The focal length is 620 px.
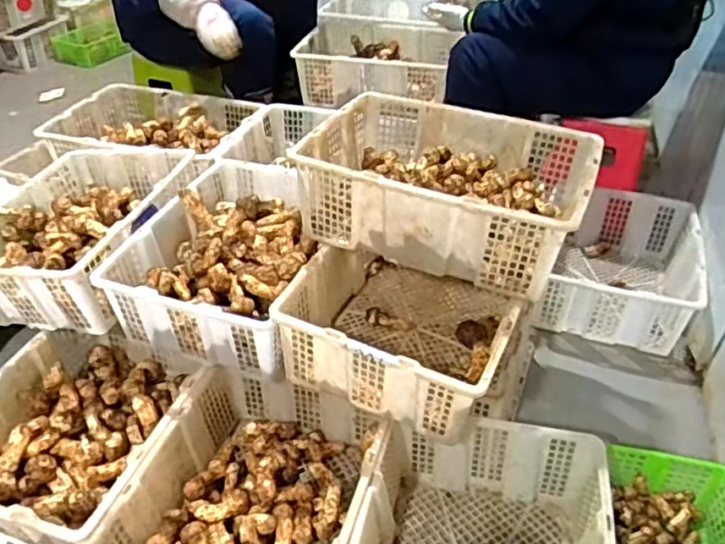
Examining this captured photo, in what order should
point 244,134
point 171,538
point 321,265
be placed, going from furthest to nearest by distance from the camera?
point 244,134, point 321,265, point 171,538

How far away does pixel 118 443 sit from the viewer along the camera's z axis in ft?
3.432

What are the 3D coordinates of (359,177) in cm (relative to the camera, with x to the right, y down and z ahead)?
(-0.6, -14.9, 99.3)

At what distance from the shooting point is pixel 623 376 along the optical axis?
126.8 cm

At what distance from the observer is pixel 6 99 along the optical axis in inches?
91.51

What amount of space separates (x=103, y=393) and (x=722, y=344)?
117.4cm

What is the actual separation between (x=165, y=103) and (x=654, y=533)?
1.498 meters

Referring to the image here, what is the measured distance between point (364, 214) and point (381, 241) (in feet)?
0.179

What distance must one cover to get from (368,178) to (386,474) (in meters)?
0.498

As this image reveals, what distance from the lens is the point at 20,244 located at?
122.8 cm

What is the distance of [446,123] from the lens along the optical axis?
4.052ft

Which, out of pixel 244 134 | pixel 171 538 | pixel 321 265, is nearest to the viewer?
pixel 171 538

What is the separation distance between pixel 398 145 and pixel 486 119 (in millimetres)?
187

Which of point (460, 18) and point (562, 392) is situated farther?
point (460, 18)

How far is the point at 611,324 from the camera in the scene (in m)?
1.318

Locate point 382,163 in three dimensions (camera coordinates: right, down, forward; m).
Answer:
(0.040, -0.215, 1.254)

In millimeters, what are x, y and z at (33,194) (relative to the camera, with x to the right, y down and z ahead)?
(-700, -164, 1315)

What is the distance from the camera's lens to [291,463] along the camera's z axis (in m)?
1.062

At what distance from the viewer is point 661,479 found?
1.025 meters

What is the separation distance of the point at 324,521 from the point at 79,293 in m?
0.578

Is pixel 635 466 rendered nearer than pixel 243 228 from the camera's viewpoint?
Yes

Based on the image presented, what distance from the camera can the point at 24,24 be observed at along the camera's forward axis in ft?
8.139

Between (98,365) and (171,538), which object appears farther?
(98,365)
